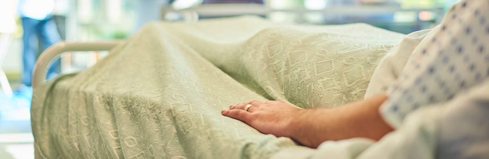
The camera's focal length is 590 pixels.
How far into the scene is the bed rail at x=61, y=49, counting from the camera?
a. 294 cm
b. 556 cm
Answer: a.
